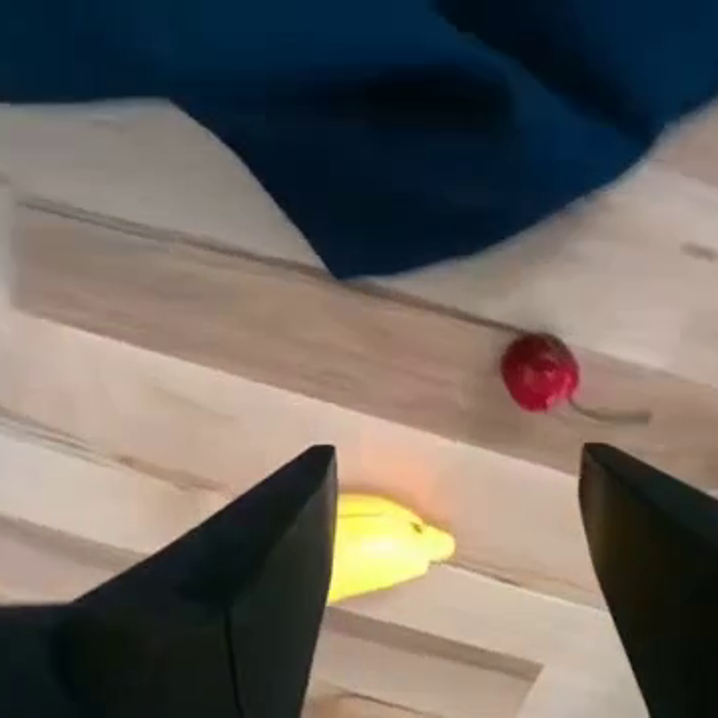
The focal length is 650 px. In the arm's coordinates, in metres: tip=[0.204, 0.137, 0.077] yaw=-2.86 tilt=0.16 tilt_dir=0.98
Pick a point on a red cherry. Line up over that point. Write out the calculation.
Red cherry: at (541, 373)
Going straight down, the gripper lands at: (481, 285)
Offset right in the image: about 0.019 m
Offset up in the image: about -0.021 m
Image right, in the arm's axes = (cos(yaw), sin(yaw)) = (cos(-2.86), sin(-2.86)) = (-0.961, -0.278)
Image up, in the arm's axes = (-sin(yaw), cos(yaw)) = (0.278, -0.961)
Move = offset right * image right + offset up * image up = 0.019 * (-0.961, -0.278) + (-0.021) * (0.278, -0.961) = (-0.024, 0.015) m
Goal = tip + move = (0.204, 0.137) + (-0.024, 0.015) = (0.180, 0.152) m
Length of the move = sqrt((-0.024)^2 + 0.015^2) = 0.028 m
Already lined up (within 0.02 m)? 0.028 >= 0.02, so no
